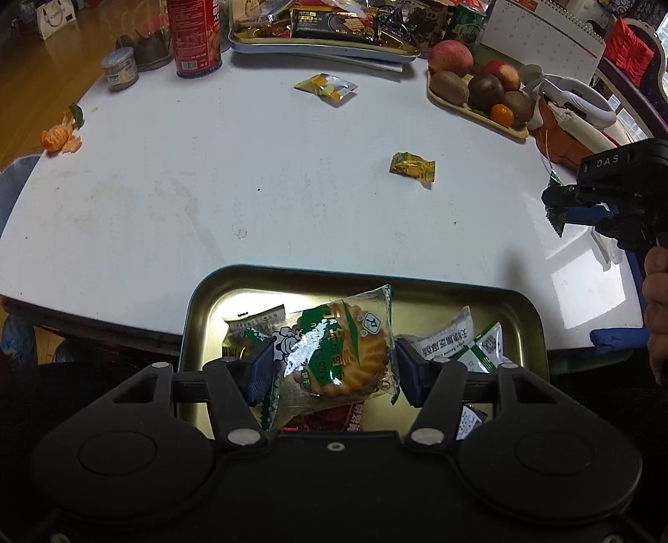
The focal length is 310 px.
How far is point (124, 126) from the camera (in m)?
0.310
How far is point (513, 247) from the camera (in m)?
0.321
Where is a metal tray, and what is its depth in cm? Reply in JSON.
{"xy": [530, 330], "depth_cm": 25.6}
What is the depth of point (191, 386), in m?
0.088
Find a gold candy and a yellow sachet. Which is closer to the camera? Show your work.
Gold candy: at (412, 167), depth ≈ 32.3 cm
Yellow sachet: at (328, 88), depth ≈ 35.8 cm
Depths: 32.3 < 35.8
Answer: gold candy
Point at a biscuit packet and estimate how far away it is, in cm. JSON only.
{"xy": [337, 350], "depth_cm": 13.8}
